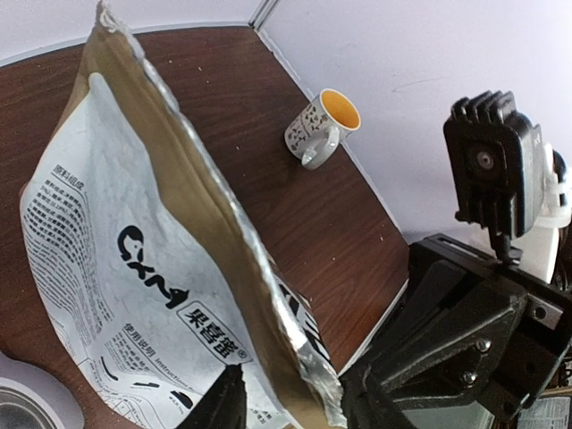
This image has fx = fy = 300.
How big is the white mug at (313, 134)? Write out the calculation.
True span: about 13.6 cm
Edge pixels: (294, 154), (349, 101)
Span in pixels = sqrt((349 - 294)^2 + (154 - 101)^2) = 76 px
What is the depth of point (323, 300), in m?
0.467
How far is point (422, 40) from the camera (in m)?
0.479
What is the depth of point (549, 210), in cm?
9.4
